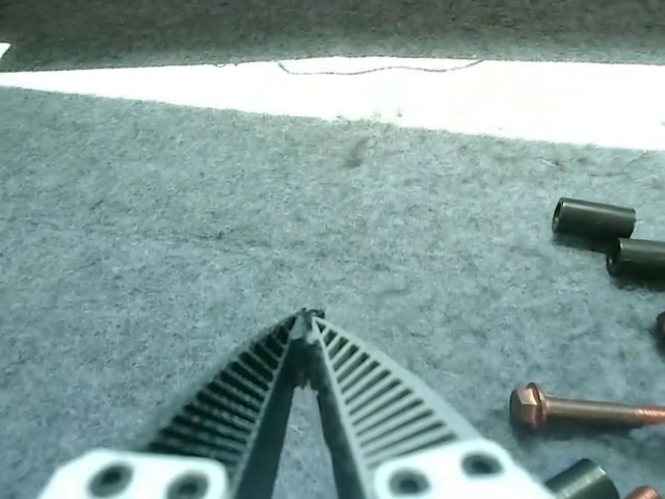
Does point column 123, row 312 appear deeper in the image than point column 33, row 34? no
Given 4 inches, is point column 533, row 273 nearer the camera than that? no
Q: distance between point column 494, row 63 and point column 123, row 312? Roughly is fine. 12 inches
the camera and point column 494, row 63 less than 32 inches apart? yes
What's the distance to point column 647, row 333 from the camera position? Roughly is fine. 8 inches
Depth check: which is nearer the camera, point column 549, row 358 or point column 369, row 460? point column 369, row 460
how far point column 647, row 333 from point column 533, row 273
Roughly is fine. 2 inches
